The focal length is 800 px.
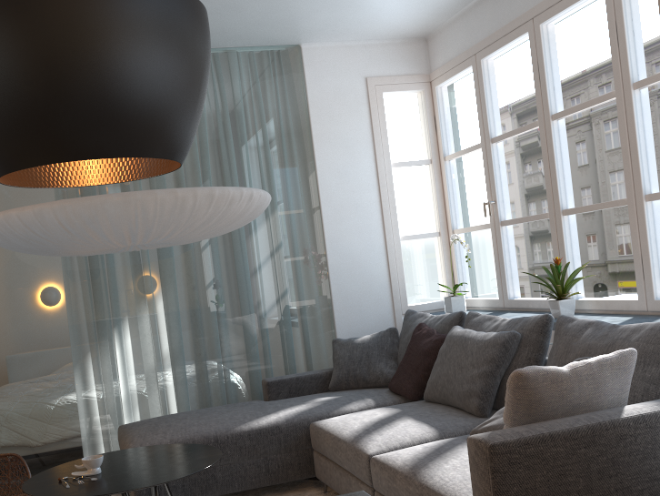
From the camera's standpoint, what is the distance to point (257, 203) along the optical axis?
3945 millimetres

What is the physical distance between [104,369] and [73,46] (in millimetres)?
4384

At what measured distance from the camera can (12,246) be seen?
3767 mm

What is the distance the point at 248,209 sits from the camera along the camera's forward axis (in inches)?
153

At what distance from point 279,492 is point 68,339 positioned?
5.71ft

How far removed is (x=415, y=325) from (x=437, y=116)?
167cm

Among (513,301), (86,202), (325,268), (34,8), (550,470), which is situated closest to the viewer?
(34,8)

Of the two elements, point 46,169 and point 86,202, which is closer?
point 46,169

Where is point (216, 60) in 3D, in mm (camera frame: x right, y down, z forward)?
(-766, -1261, 5493)

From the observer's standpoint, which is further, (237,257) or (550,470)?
(237,257)

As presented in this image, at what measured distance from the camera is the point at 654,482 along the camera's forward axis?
8.28ft

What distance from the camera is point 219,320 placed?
539 cm

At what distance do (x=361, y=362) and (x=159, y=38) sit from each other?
13.5 feet

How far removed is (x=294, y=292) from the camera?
5.56m

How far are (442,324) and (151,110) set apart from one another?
3.77 meters

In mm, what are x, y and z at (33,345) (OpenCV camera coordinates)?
(-1884, 617, 5029)

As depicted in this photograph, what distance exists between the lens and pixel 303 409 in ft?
14.9

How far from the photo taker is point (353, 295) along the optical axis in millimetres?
5679

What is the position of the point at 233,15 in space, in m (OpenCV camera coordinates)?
(-0.58, -1.38, 4.89)

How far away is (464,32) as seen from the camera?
541 cm

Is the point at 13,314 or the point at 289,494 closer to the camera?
the point at 289,494

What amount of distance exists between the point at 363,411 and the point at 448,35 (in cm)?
276

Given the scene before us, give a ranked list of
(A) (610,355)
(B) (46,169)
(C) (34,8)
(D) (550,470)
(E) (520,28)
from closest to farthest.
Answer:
(C) (34,8), (B) (46,169), (D) (550,470), (A) (610,355), (E) (520,28)
